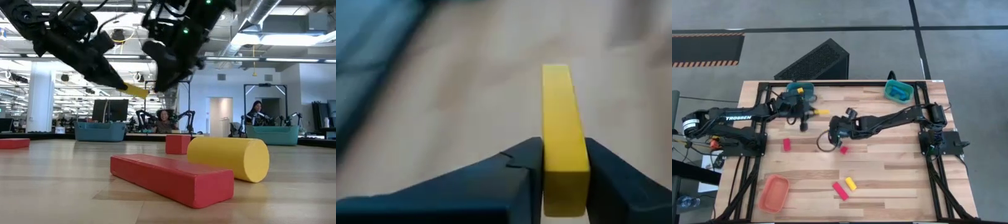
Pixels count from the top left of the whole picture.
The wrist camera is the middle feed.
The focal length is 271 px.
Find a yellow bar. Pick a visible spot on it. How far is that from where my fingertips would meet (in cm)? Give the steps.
Where the fingertips would meet: at (560, 152), depth ≈ 11.0 cm
Yellow bar: at (565, 177), depth ≈ 8.7 cm
Forward = object depth - fingertip depth = 8.7 - 11.0 = -2.3 cm
Right of the fingertips ≈ 0.0 cm
Down from the fingertips ≈ 0.4 cm
Straight-line distance = √(forward² + right² + down²) = √((-2.3)² + 0.0² + 0.4²) = 2.3 cm
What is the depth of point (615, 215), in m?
0.073
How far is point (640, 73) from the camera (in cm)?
31.6
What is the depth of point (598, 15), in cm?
39.9
